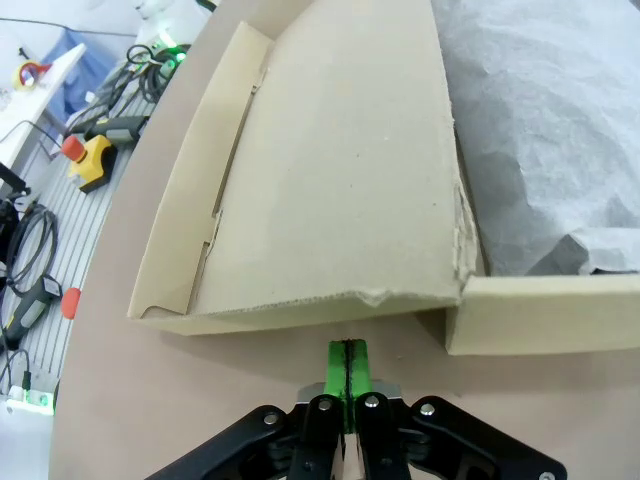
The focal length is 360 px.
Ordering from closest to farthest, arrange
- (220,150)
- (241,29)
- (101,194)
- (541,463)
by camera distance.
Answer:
1. (541,463)
2. (220,150)
3. (241,29)
4. (101,194)

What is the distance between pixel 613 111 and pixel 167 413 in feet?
1.066

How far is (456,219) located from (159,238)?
0.215m

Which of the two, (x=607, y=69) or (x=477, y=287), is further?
(x=607, y=69)

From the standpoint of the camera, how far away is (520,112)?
14.8 cm

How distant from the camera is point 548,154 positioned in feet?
0.440

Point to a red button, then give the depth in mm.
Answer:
(72, 147), 516 mm

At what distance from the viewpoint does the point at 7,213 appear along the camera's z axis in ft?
2.020

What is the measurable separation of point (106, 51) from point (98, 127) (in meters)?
1.657

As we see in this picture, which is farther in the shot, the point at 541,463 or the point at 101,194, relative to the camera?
the point at 101,194

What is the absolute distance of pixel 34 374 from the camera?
0.427 m

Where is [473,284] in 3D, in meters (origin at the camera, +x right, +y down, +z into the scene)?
(0.041, 0.009, 0.089)

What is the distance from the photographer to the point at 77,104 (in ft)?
5.476

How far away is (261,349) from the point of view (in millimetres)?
227

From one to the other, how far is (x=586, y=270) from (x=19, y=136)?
1.055 meters

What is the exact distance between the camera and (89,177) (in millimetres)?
558

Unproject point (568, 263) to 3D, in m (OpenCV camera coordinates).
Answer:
(0.098, 0.005, 0.119)

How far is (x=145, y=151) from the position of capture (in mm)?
366
